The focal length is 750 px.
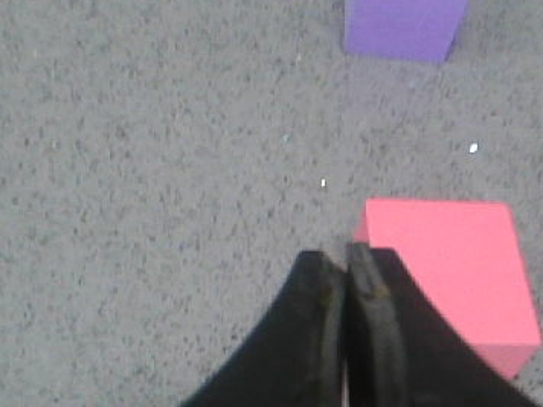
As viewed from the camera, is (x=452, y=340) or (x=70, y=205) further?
(x=70, y=205)

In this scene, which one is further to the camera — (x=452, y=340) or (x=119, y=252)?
(x=119, y=252)

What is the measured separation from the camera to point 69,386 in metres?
0.316

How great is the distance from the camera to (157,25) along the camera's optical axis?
16.87 inches

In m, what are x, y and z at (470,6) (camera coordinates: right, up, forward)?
(0.126, 0.125, 0.459)

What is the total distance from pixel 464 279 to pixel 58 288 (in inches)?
6.80

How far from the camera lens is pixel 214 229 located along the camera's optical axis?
35.8 cm

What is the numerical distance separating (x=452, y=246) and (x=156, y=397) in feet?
0.436

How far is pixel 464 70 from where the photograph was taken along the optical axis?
1.401 ft

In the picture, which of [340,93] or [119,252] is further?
[340,93]

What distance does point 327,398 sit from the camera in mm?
81

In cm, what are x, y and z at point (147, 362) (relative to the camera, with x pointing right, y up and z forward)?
(-5.0, -6.4, 32.3)

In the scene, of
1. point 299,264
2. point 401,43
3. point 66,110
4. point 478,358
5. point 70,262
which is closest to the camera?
point 478,358

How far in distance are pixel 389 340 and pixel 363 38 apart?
347 millimetres

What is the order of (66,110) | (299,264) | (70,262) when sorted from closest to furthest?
(299,264)
(70,262)
(66,110)

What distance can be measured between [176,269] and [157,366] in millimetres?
44

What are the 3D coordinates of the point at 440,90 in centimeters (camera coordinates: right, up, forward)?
(9.6, 6.4, 41.7)

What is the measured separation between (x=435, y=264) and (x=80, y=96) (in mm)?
210

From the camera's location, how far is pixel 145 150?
0.380m

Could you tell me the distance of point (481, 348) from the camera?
27.3cm

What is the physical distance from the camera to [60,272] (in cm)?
34.2

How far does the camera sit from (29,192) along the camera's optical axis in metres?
0.363

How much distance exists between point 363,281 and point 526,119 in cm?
33.4
